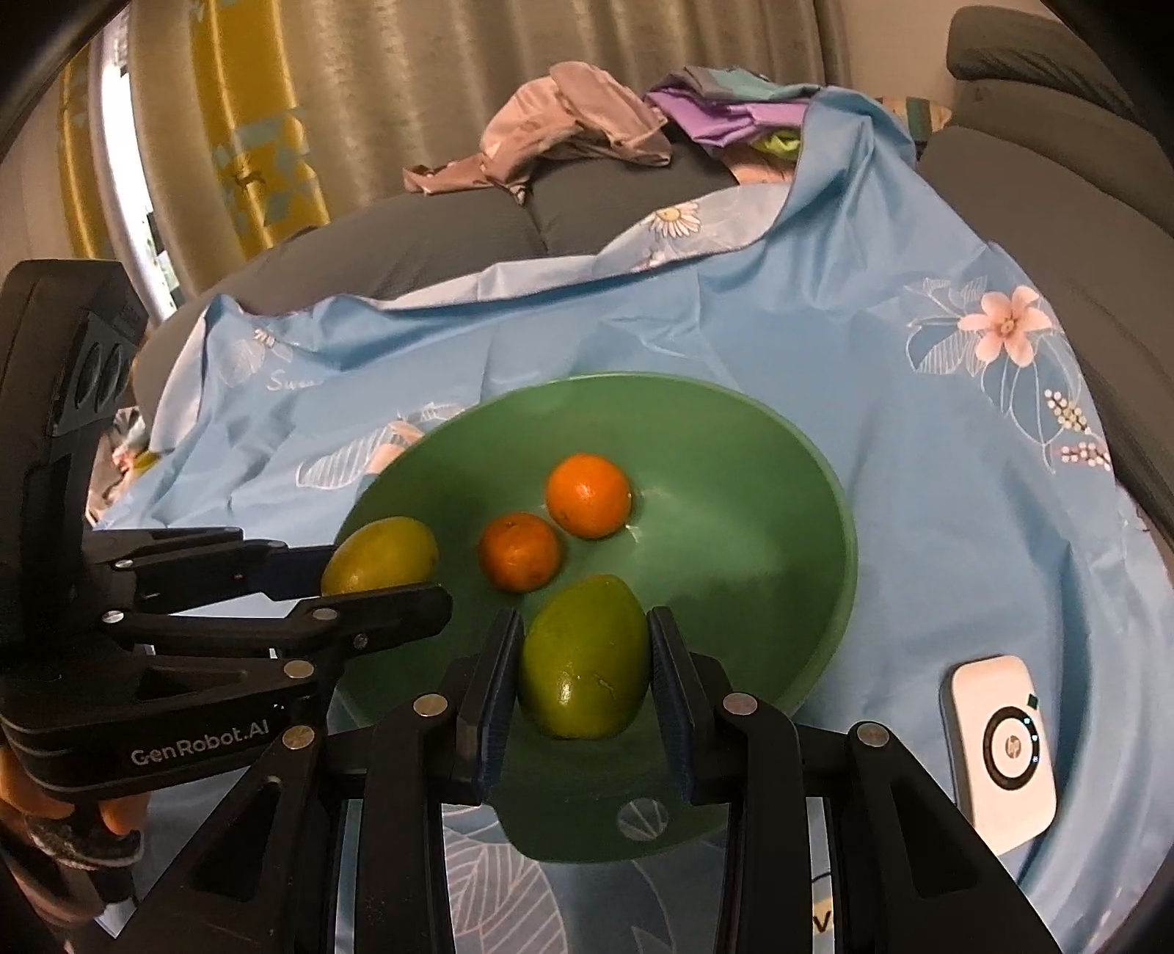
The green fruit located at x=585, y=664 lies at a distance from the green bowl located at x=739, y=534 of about 149 millimeters.
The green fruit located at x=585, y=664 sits 96 millimeters from the camera.
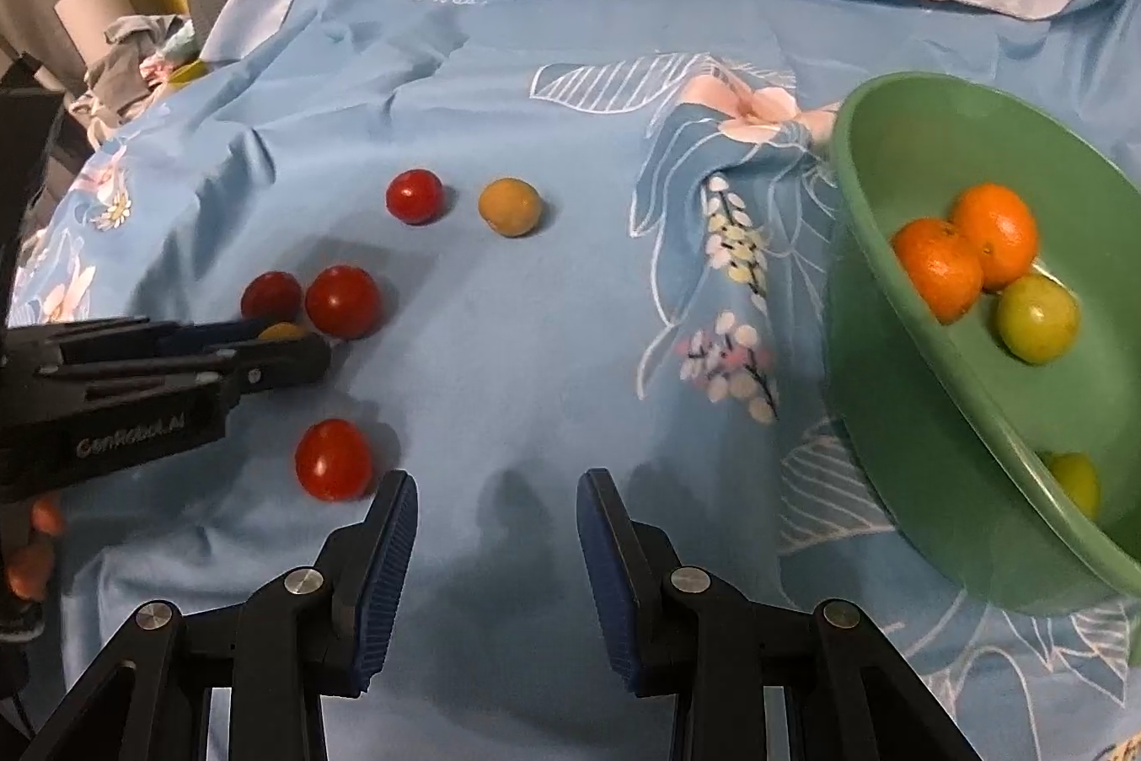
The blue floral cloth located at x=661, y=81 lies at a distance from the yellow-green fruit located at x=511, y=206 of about 112 millimeters.
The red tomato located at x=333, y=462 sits 156 millimeters from the camera.
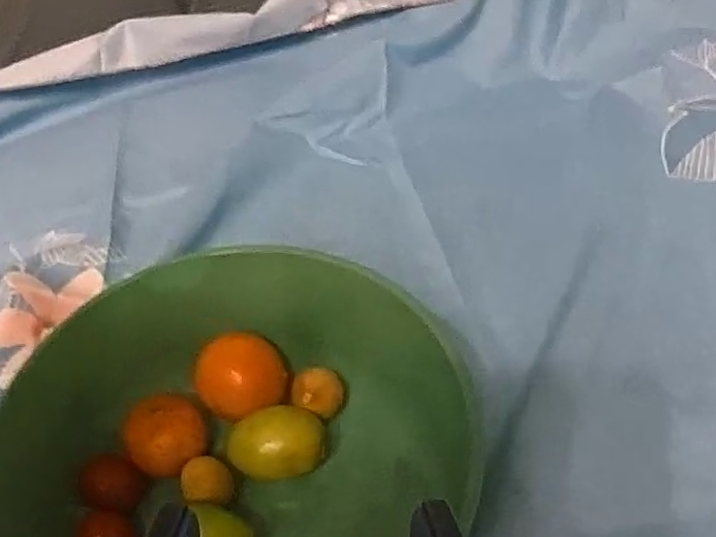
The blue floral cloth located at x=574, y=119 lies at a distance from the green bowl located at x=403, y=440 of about 336 millimeters.
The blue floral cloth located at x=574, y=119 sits 467 millimeters from the camera.
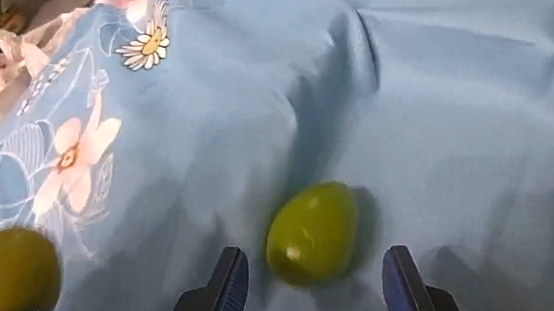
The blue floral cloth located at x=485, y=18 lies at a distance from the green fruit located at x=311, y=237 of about 134 millimeters.
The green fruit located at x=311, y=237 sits 138 millimeters from the camera.
